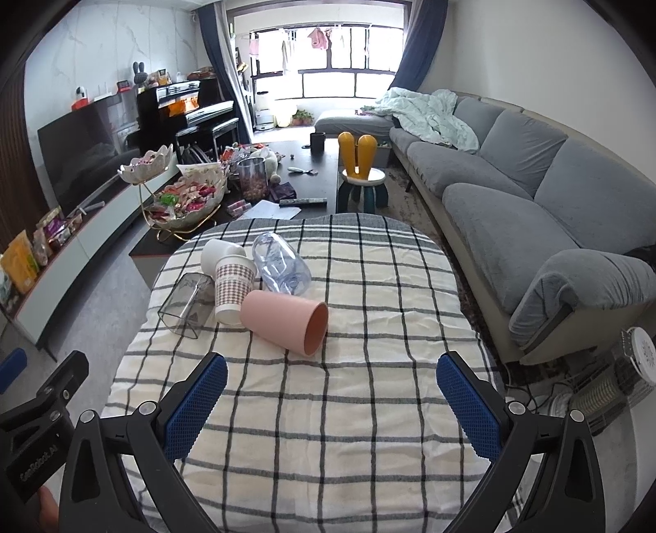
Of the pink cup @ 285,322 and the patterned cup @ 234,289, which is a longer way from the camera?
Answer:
That's the patterned cup.
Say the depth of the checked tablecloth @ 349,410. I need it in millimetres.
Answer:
About 277 mm.
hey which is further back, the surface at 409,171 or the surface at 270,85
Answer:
The surface at 270,85 is more distant.
